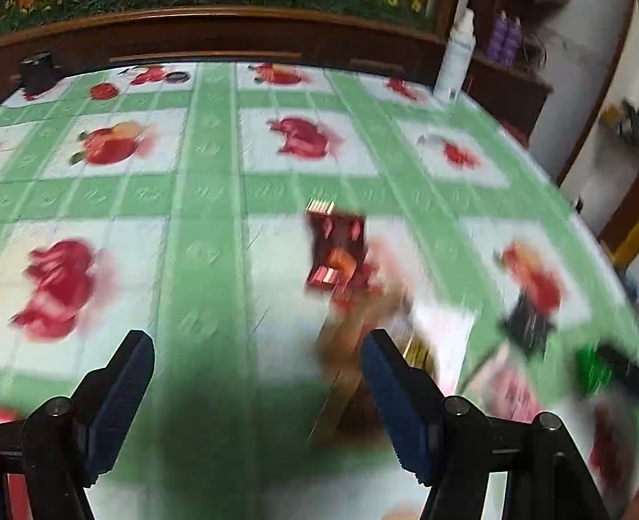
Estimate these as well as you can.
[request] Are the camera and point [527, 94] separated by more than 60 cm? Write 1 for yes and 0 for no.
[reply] 1
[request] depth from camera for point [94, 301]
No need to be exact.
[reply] About 19 cm.
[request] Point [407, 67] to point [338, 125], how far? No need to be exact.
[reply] Roughly 102 cm.
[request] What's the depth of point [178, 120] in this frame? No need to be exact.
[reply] 34 cm or so.
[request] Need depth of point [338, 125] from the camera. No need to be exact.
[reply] The depth is 39 cm.
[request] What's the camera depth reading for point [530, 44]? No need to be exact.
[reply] Maybe 117 cm.
